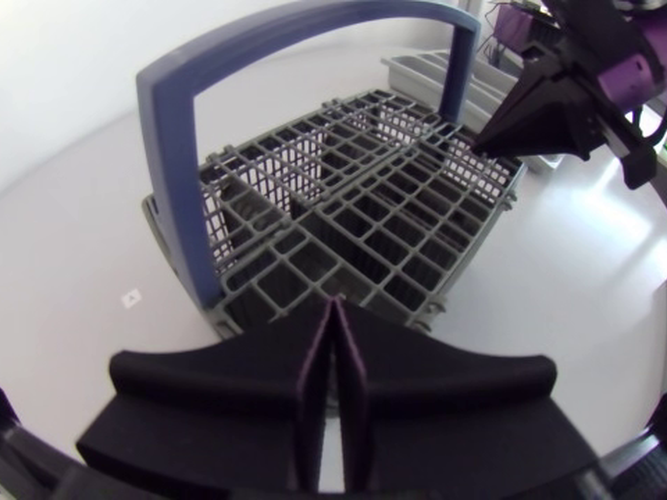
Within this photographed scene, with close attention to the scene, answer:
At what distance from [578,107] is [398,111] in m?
0.137

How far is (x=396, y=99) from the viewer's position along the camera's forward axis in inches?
9.44

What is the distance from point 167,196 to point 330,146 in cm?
12.9

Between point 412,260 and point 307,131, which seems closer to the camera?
point 412,260

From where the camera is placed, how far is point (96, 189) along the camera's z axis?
319 mm

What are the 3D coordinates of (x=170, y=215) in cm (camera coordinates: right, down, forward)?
(-4.5, -0.9, 7.9)

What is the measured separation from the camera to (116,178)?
334 millimetres

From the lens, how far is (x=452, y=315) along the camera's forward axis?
0.251 m

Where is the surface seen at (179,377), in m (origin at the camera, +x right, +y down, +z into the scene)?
(-0.024, 0.021, 0.043)

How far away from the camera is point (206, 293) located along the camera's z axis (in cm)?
9.8

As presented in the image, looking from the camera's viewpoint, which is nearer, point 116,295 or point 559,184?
point 116,295

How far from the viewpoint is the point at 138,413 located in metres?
0.041

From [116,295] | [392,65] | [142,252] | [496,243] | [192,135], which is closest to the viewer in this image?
[192,135]

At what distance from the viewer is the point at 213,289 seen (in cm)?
9.9

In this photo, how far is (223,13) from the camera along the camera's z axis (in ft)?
1.478

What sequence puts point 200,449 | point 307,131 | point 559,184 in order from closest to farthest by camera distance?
point 200,449 → point 307,131 → point 559,184

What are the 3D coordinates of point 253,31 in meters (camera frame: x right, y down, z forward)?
(-0.021, -0.057, 0.066)

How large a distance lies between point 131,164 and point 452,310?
16.65 inches

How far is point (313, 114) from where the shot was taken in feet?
0.634

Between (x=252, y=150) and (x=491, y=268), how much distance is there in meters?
0.245

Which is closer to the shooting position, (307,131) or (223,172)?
(223,172)

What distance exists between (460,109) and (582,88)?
0.098 metres

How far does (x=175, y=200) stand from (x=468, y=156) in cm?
19.0
